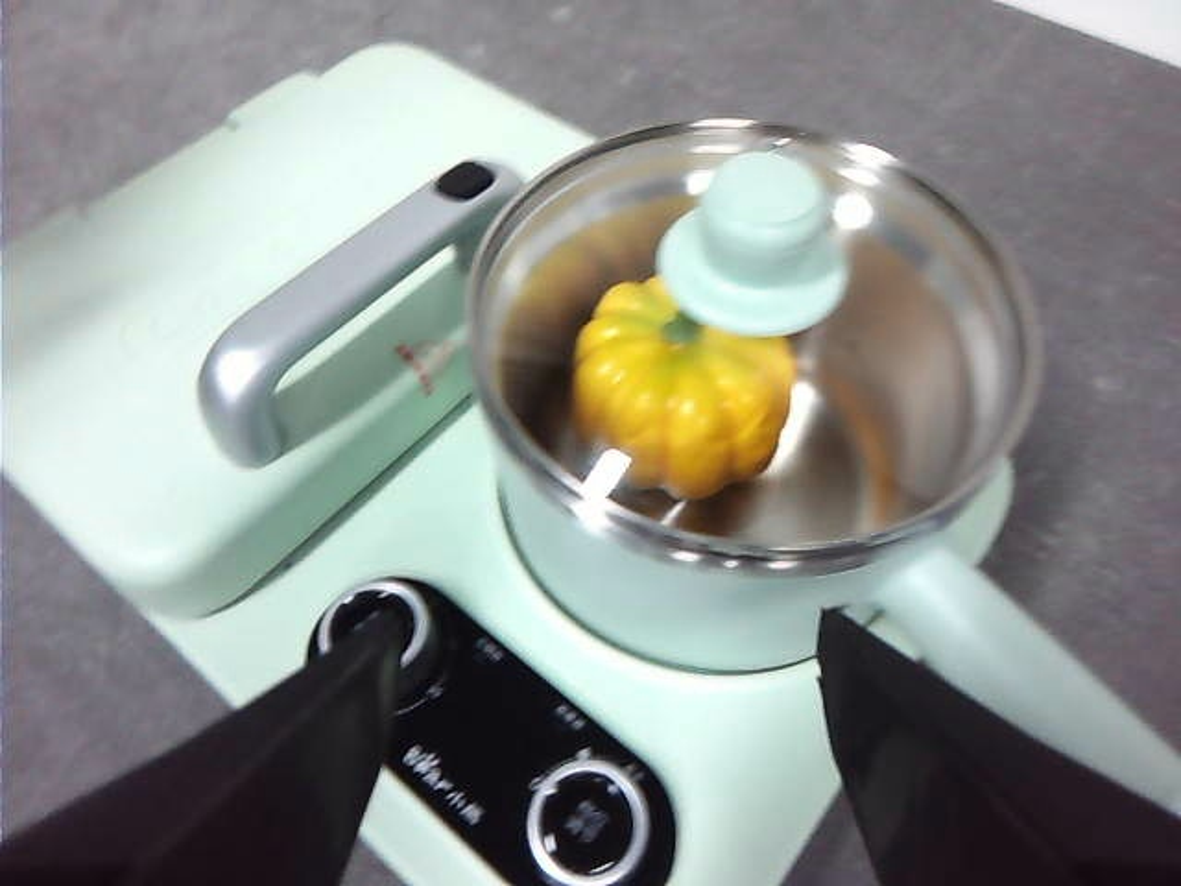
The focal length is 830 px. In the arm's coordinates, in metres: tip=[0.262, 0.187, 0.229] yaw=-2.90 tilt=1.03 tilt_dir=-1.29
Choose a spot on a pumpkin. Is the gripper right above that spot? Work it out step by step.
Pumpkin: pixel (681, 408)
Spot straight below the gripper: (627, 841)
Gap right in the picture ≈ 0.019 m
Gap up in the picture ≈ 0.120 m
Picture right, in the arm's axes = (cos(yaw), sin(yaw)) = (cos(-2.90), sin(-2.90)) = (-0.971, -0.239)
Picture up, in the arm's axes = (-sin(yaw), cos(yaw)) = (0.239, -0.971)
Move = gap right · picture right + gap up · picture up = 0.019 · (-0.971, -0.239) + 0.120 · (0.239, -0.971) = (0.010, -0.121) m
Goal = tip + move = (0.262, 0.187) + (0.010, -0.121) = (0.272, 0.066) m
Distance to move = √(0.010² + (-0.121)²) = 0.121 m
Lined up (within 0.02 m)? 0.121 ≥ 0.02, so no
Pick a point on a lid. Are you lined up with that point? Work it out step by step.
Lid: pixel (757, 353)
Spot straight below the gripper: (627, 841)
Gap right in the picture ≈ 0.045 m
Gap up in the picture ≈ 0.139 m
Picture right, in the arm's axes = (cos(yaw), sin(yaw)) = (cos(-2.90), sin(-2.90)) = (-0.971, -0.239)
Picture up, in the arm's axes = (-sin(yaw), cos(yaw)) = (0.239, -0.971)
Move = gap right · picture right + gap up · picture up = 0.045 · (-0.971, -0.239) + 0.139 · (0.239, -0.971) = (-0.010, -0.146) m
Goal = tip + move = (0.262, 0.187) + (-0.010, -0.146) = (0.252, 0.041) m
Distance to move = √((-0.010)² + (-0.146)²) = 0.146 m
Lined up (within 0.02 m)? 0.146 ≥ 0.02, so no
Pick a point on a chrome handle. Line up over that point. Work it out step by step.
Chrome handle: pixel (323, 305)
Spot straight below the gripper: (627, 841)
Gap right in the picture ≈ -0.093 m
Gap up in the picture ≈ 0.140 m
Picture right, in the arm's axes = (cos(yaw), sin(yaw)) = (cos(-2.90), sin(-2.90)) = (-0.971, -0.239)
Picture up, in the arm's axes = (-sin(yaw), cos(yaw)) = (0.239, -0.971)
Move = gap right · picture right + gap up · picture up = -0.093 · (-0.971, -0.239) + 0.140 · (0.239, -0.971) = (0.124, -0.114) m
Goal = tip + move = (0.262, 0.187) + (0.124, -0.114) = (0.386, 0.073) m
Distance to move = √(0.124² + (-0.114)²) = 0.168 m
Lined up already (within 0.02 m)? 0.168 ≥ 0.02, so no
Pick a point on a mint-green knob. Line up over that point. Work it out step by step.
Mint-green knob: pixel (755, 242)
Spot straight below the gripper: (627, 841)
Gap right in the picture ≈ 0.034 m
Gap up in the picture ≈ 0.107 m
Picture right, in the arm's axes = (cos(yaw), sin(yaw)) = (cos(-2.90), sin(-2.90)) = (-0.971, -0.239)
Picture up, in the arm's axes = (-sin(yaw), cos(yaw)) = (0.239, -0.971)
Move = gap right · picture right + gap up · picture up = 0.034 · (-0.971, -0.239) + 0.107 · (0.239, -0.971) = (-0.007, -0.112) m
Goal = tip + move = (0.262, 0.187) + (-0.007, -0.112) = (0.255, 0.075) m
Distance to move = √((-0.007)² + (-0.112)²) = 0.112 m
Lined up already (within 0.02 m)? 0.112 ≥ 0.02, so no
